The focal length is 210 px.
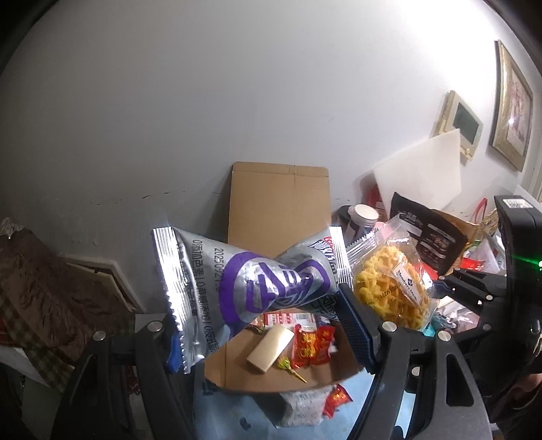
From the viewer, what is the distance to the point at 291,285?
8.9 centimetres

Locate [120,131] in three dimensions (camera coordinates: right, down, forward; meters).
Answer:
(-0.365, -0.238, 0.367)

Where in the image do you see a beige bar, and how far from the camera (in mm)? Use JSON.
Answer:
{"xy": [270, 344], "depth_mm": 348}

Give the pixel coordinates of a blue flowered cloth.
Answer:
(236, 416)

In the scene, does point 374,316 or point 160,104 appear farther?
point 160,104

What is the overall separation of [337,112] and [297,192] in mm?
207

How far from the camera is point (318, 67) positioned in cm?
32.6

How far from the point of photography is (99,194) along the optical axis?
45.9 centimetres

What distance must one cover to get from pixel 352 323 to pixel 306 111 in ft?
1.403

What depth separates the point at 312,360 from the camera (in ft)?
1.118

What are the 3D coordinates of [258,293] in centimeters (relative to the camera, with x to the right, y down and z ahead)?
(-0.5, 2.7, 8.3)

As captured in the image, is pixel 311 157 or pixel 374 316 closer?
pixel 374 316

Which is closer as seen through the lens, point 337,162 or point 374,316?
point 374,316

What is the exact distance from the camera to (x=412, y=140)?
0.422m

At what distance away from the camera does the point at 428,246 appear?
1.353 feet

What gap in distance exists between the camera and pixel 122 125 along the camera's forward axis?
14.12 inches

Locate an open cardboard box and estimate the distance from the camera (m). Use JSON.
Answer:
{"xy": [278, 210], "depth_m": 0.444}

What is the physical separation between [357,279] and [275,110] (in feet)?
1.252

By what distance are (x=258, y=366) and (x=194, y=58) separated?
609 mm

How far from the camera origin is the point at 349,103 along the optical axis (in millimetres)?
376
